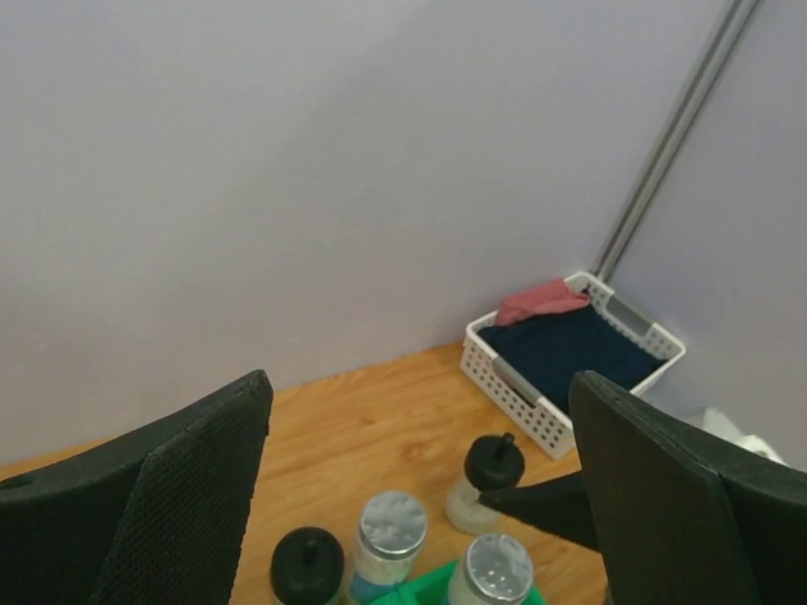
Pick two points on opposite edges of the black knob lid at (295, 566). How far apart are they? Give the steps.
Physical size: about 5.9 cm
Edges: (271, 566), (342, 566)
Size in the image = 342 - 271 = 71 px
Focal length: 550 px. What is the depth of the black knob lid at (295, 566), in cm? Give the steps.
Depth = focal length * physical size / size in the image = 550 * 5.9 / 71 = 45.7 cm
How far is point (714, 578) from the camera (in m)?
0.08
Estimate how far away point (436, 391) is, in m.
0.78
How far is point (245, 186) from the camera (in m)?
0.50
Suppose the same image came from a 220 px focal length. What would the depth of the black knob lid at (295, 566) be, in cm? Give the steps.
Depth = focal length * physical size / size in the image = 220 * 5.9 / 71 = 18.3 cm
